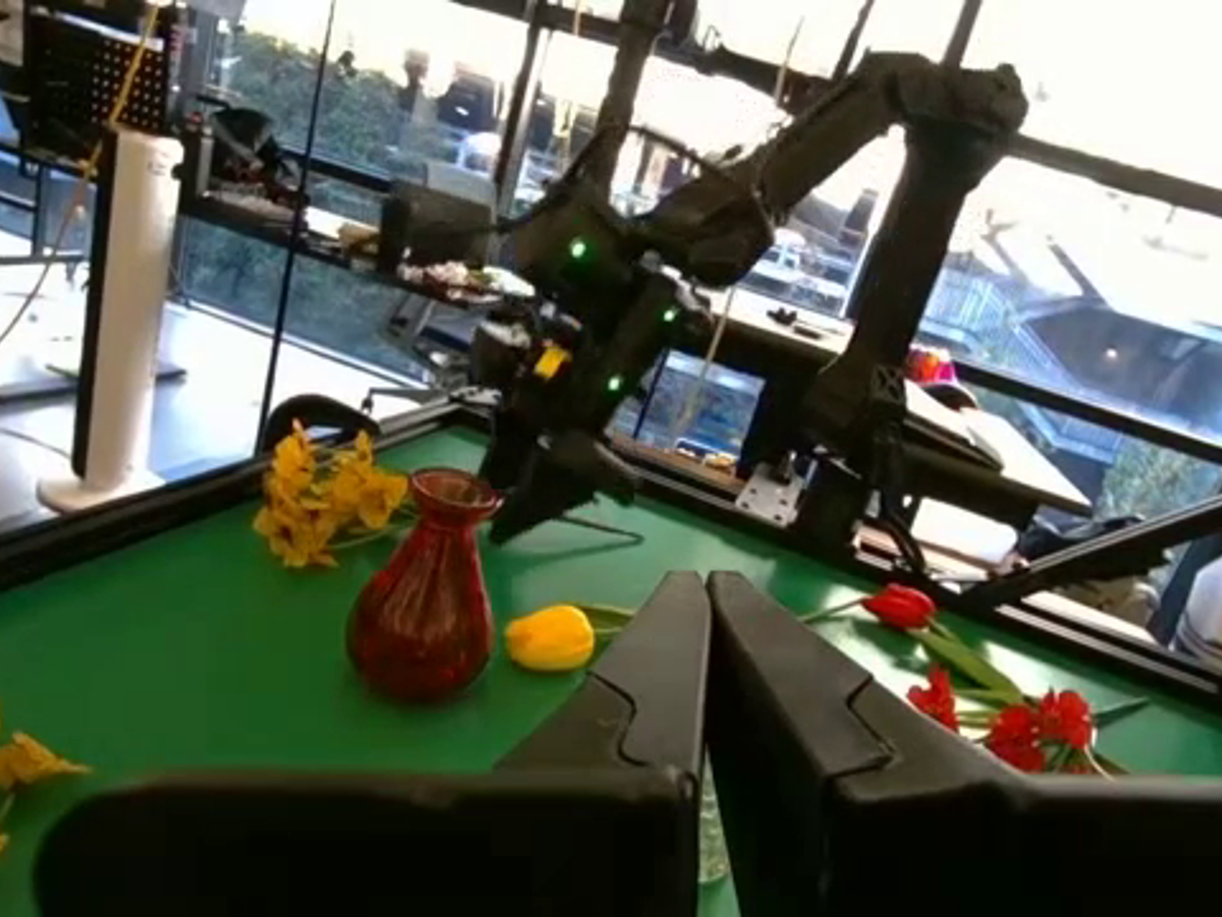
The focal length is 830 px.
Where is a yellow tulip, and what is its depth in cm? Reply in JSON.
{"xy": [548, 635], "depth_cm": 42.9}
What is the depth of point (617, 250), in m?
0.512
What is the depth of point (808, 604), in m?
0.632
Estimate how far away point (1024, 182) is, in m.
2.677
